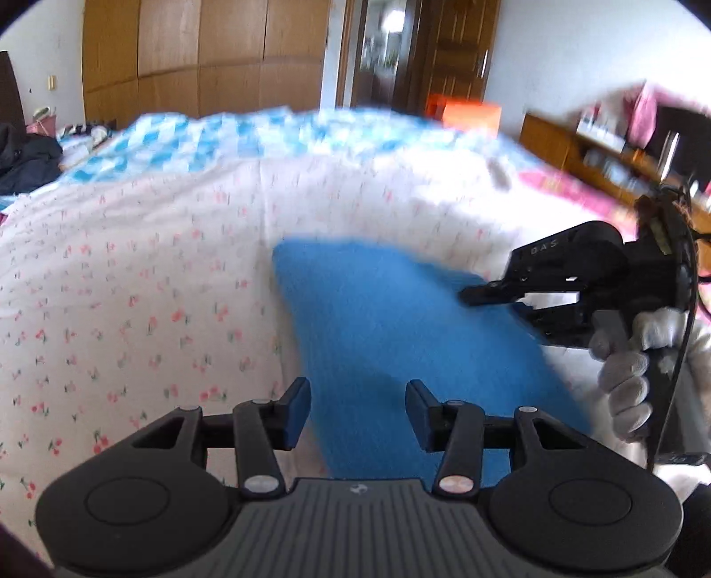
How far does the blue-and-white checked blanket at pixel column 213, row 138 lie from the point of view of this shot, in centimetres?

Approx. 71.5 cm

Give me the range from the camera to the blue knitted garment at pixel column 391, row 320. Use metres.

Approx. 0.225 m

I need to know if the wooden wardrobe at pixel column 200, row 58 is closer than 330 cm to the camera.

Yes

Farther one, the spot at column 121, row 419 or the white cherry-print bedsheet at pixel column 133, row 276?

The white cherry-print bedsheet at pixel column 133, row 276

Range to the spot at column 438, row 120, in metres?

Approx. 1.125 m

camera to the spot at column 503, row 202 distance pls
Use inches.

Approx. 19.3 in

